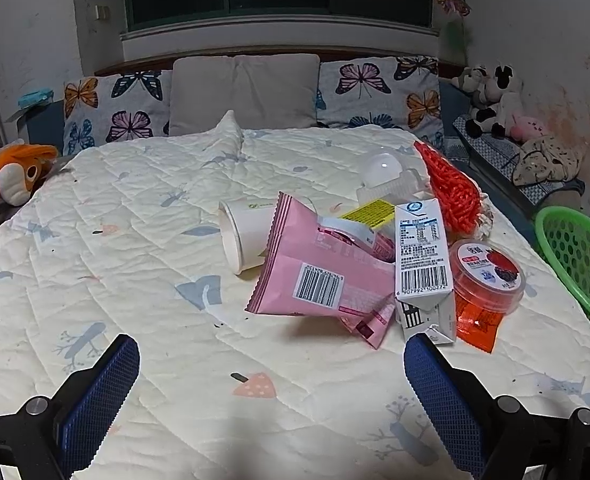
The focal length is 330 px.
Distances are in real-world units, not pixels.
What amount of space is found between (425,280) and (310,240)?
83 millimetres

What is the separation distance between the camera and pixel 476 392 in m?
0.072

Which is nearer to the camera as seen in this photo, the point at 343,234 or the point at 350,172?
the point at 343,234

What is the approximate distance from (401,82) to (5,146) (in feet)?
6.663

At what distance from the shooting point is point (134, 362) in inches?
3.85

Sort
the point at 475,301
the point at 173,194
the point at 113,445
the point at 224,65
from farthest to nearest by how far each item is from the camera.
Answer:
the point at 224,65 > the point at 173,194 > the point at 475,301 > the point at 113,445

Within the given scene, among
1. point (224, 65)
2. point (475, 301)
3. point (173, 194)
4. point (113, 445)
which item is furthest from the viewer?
point (224, 65)

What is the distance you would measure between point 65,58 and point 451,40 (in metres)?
2.193

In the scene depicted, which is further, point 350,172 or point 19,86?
point 19,86

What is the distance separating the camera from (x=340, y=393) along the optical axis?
0.691ft

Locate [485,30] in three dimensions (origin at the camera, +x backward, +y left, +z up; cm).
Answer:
(-125.1, -103.1, 109.8)

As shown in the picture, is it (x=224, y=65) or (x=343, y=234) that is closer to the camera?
(x=343, y=234)

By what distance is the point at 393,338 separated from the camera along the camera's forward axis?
0.816 ft

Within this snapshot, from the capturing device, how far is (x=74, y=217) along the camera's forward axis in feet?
1.305

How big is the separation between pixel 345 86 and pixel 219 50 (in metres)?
0.938

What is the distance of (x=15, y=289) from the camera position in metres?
0.272

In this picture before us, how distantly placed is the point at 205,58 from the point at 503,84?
49.84 inches

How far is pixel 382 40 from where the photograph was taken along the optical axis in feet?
5.821

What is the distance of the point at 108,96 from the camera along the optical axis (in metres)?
1.068

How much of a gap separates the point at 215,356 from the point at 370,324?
4.71 inches

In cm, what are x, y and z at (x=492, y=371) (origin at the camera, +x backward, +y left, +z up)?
(-21.6, -16.2, -10.4)

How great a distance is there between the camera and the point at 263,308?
202mm

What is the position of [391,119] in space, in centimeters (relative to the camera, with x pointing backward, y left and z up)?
(-120.7, -39.0, 47.8)
